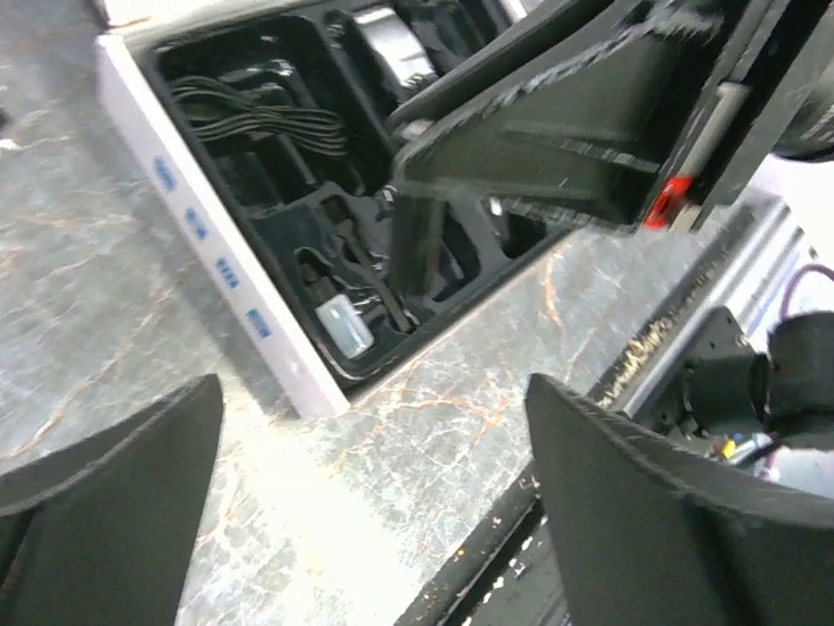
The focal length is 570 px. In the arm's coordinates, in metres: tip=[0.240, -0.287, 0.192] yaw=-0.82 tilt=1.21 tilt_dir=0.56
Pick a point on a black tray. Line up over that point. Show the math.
Black tray: at (288, 56)
Spot straight below the gripper: (227, 439)
Offset right in the picture ≈ 0.013 m
Offset up in the picture ≈ 0.222 m
Picture right, in the arm's axes = (cos(yaw), sin(yaw)) = (cos(-0.82), sin(-0.82)) = (0.682, -0.731)
Picture up, in the arm's axes = (-sin(yaw), cos(yaw)) = (0.731, 0.682)
Move = offset right · picture right + offset up · picture up = 0.013 · (0.682, -0.731) + 0.222 · (0.731, 0.682) = (0.171, 0.142) m
Goal = tip + move = (0.240, -0.287) + (0.171, 0.142) = (0.411, -0.145) m
Distance to move = √(0.171² + 0.142²) = 0.222 m
Lined up to begin with (within 0.02 m)? 0.222 ≥ 0.02, so no
